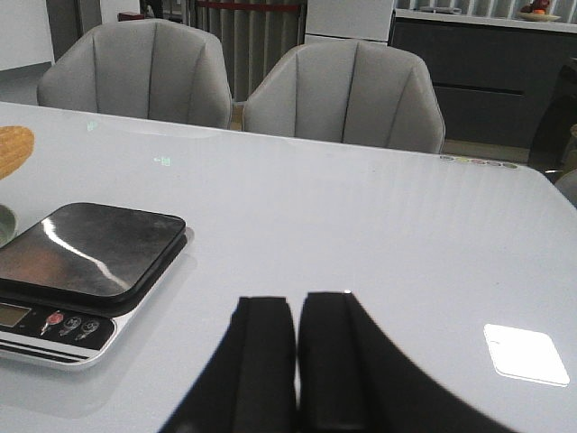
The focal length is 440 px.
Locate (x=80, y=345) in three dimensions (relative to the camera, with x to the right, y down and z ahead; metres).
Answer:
(-0.146, 0.099, 0.318)

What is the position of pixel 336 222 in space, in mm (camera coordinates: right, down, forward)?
(66, 21, 576)

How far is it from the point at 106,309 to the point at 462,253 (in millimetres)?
393

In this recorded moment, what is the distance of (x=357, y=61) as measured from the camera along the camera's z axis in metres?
1.145

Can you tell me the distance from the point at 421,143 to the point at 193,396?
40.51 inches

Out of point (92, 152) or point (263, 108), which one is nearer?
point (92, 152)

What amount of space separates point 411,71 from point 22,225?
90.3 cm

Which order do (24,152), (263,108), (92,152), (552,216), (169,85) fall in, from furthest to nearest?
(169,85) > (263,108) > (92,152) > (552,216) > (24,152)

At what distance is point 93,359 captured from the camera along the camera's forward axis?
1.011ft

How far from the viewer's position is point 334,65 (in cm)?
114.9

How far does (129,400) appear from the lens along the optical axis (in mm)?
310

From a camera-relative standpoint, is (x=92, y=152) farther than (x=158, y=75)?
No

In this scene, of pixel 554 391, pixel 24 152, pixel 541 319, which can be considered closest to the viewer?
pixel 554 391

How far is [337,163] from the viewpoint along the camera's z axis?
775 mm

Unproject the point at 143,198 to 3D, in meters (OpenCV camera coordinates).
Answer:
(-0.190, -0.010, 0.595)

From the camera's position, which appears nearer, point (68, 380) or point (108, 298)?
point (68, 380)

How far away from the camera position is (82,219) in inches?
17.80

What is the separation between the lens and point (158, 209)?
0.571 meters

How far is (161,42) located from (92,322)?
1.021 metres

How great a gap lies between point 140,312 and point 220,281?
0.082 m

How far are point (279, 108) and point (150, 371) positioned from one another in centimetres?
88.6

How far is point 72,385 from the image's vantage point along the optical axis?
317 mm

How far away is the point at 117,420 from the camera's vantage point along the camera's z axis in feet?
0.968
